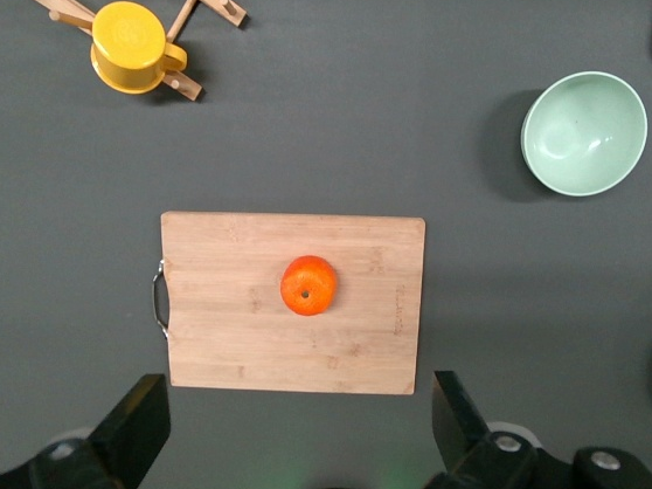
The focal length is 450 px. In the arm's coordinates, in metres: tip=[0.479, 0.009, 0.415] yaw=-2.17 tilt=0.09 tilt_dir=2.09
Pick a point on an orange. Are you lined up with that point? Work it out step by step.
Orange: at (310, 284)
Where the gripper would land: (335, 224)
Gap right in the picture ≈ -0.028 m
Gap up in the picture ≈ -0.060 m
Picture right, in the arm's axes = (cos(yaw), sin(yaw)) = (cos(-2.17), sin(-2.17)) = (-0.564, -0.826)
Picture up, in the arm's axes = (-sin(yaw), cos(yaw)) = (0.826, -0.564)
Move = gap right * picture right + gap up * picture up = -0.028 * (-0.564, -0.826) + (-0.060) * (0.826, -0.564) = (-0.034, 0.057) m
Target = tip + move = (0.479, 0.009) + (-0.034, 0.057) = (0.445, 0.066) m
Distance to move = sqrt((-0.034)^2 + 0.057^2) = 0.066 m
Lined up (within 0.02 m)? 0.066 >= 0.02, so no
